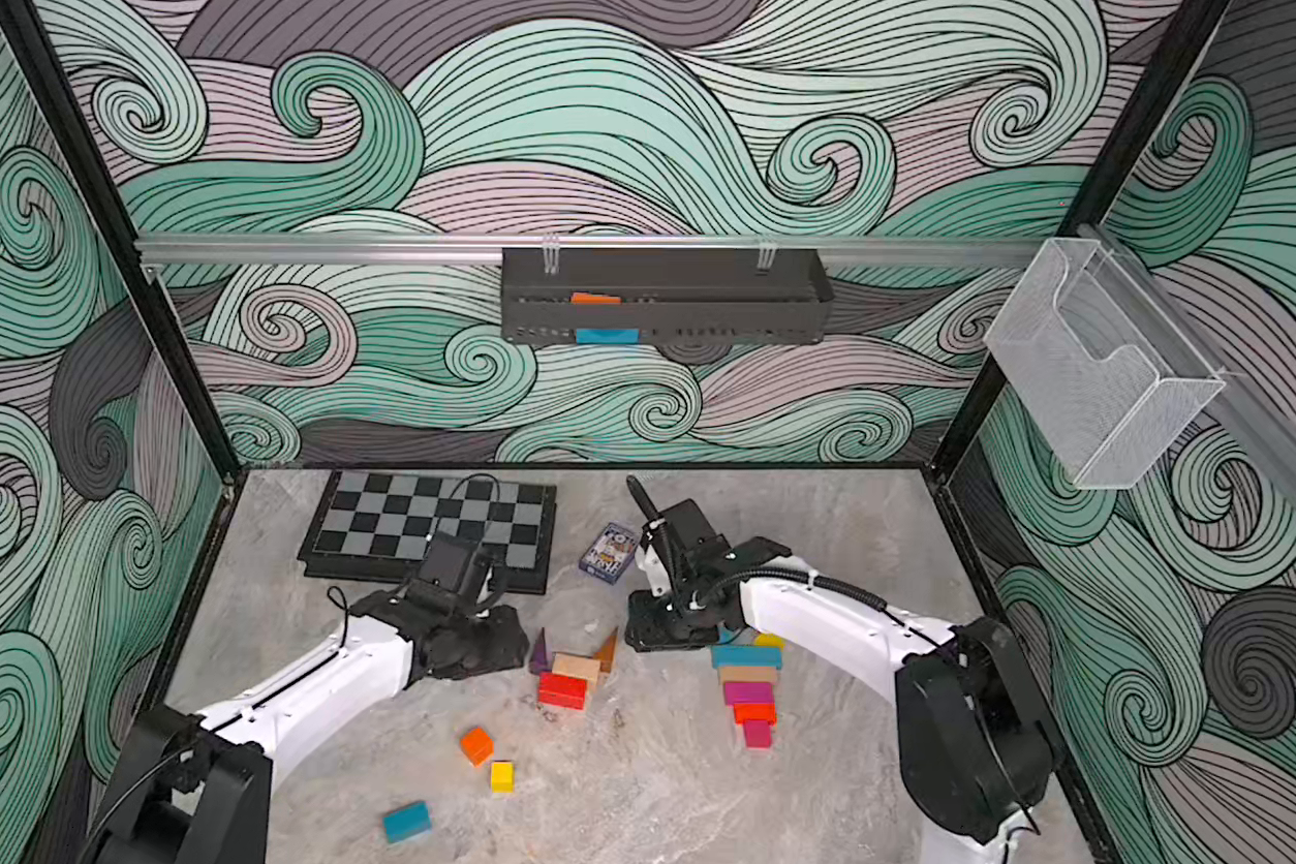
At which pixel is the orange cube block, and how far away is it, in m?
(477, 746), 0.901 m
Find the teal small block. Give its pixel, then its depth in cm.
(415, 819), 85.7 cm
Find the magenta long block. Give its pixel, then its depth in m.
(736, 691), 0.979 m
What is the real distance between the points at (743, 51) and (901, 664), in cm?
68.1
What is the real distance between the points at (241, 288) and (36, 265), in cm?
25.6
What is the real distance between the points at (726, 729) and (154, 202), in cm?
97.3
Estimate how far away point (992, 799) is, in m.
0.501
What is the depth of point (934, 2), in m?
0.781
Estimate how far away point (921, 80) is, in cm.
84.1
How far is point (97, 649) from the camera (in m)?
0.924
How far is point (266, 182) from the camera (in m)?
0.918
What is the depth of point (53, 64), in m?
0.805
